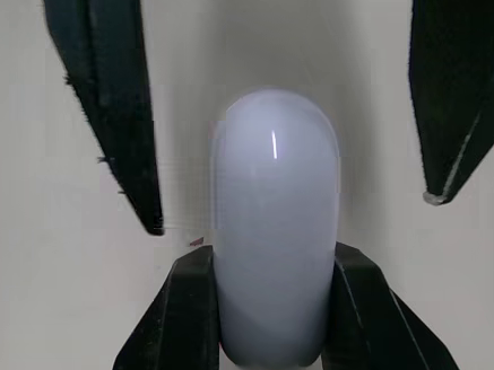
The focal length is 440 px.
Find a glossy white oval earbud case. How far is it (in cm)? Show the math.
Position in the image: (275, 153)
Opposite edges: (215, 231), (336, 231)
Apparent span = 336 - 215 = 121 px
True span ≈ 2.1 cm
Distance from the camera = focal length · true span / apparent span = 440 · 2.1 / 121 = 7.6 cm
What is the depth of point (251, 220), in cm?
7.1
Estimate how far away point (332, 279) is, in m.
0.079
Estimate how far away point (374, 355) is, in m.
0.062
